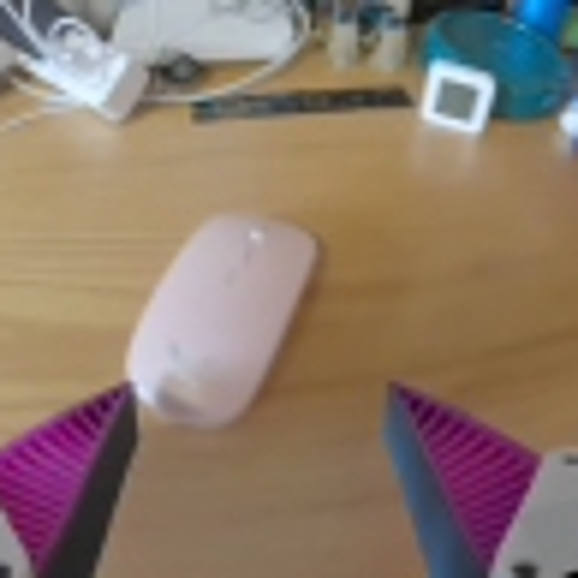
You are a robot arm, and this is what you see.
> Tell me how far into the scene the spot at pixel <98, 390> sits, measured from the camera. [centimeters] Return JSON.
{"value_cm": 22.2}
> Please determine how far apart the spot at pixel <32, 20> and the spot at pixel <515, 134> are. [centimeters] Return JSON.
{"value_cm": 34.9}
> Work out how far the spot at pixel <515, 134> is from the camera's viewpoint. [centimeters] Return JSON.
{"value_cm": 34.4}
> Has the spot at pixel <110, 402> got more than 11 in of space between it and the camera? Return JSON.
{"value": false}
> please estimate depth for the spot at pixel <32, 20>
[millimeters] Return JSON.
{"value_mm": 280}
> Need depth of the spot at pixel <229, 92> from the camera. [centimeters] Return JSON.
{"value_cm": 35.4}
